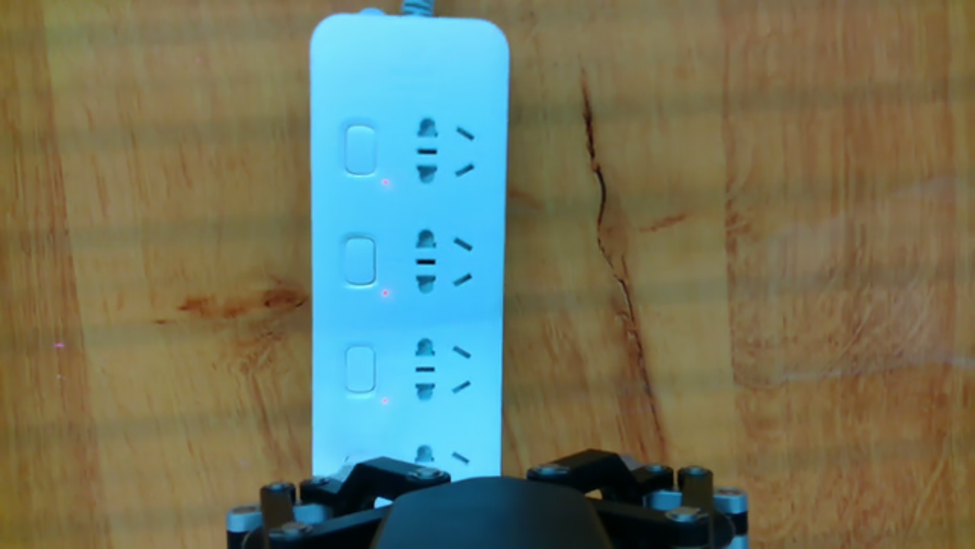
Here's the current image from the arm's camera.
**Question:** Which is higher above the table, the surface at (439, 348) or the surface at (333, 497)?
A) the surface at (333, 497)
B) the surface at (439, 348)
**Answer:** A

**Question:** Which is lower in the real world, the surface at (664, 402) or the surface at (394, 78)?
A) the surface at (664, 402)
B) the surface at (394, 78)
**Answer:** A

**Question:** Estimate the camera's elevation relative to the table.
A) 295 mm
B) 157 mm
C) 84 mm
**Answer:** A

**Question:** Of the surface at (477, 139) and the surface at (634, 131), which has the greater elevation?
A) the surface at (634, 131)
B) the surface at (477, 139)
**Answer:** B

